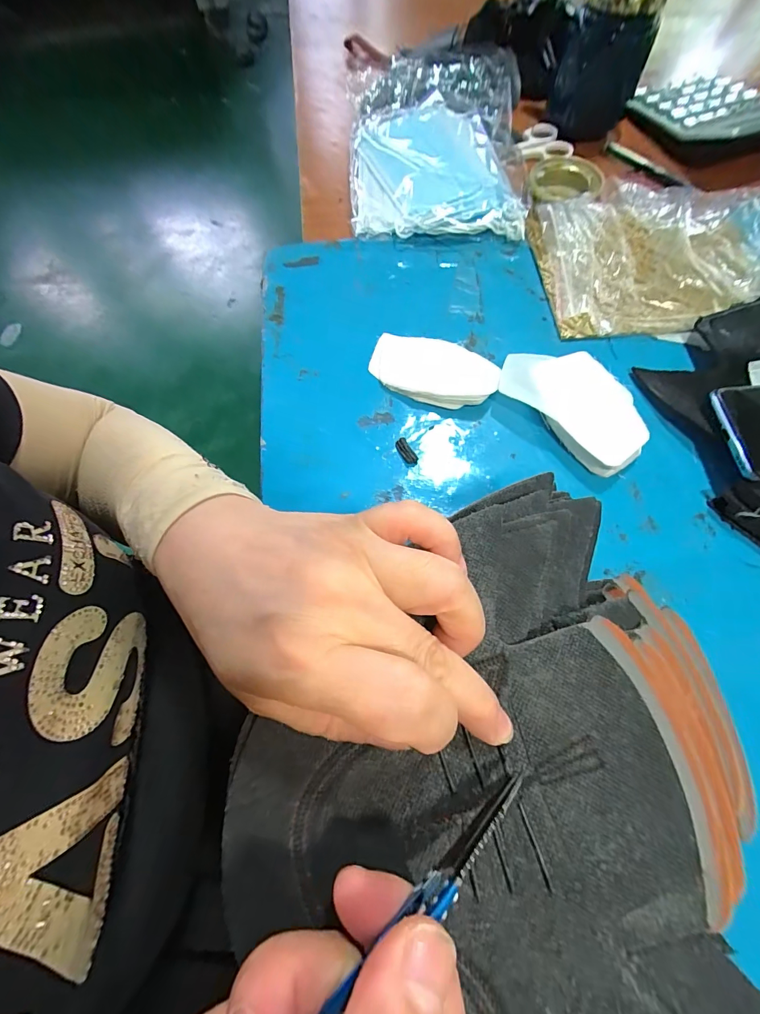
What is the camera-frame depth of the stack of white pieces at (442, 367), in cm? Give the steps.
Opposite edges: (371, 355), (497, 388)
Actual span across the line of sight ~ 10.5 cm
Span in the image = sqrt((497 - 371)**2 + (388 - 355)**2) = 130 px
Focal length ~ 380 px
Distance from the camera = focal length * actual span / span in the image = 380 * 10.5 / 130 = 30.7 cm
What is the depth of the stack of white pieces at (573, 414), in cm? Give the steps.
Opposite edges: (510, 354), (633, 461)
Actual span across the line of sight ~ 12.3 cm
Span in the image = sqrt((633 - 510)**2 + (461 - 354)**2) = 163 px
Distance from the camera = focal length * actual span / span in the image = 380 * 12.3 / 163 = 28.7 cm
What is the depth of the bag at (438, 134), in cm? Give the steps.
Opposite edges: (449, 53), (449, 235)
Actual span across the line of sight ~ 19.3 cm
Span in the image = 235 - 53 = 182 px
Distance from the camera = focal length * actual span / span in the image = 380 * 19.3 / 182 = 40.3 cm
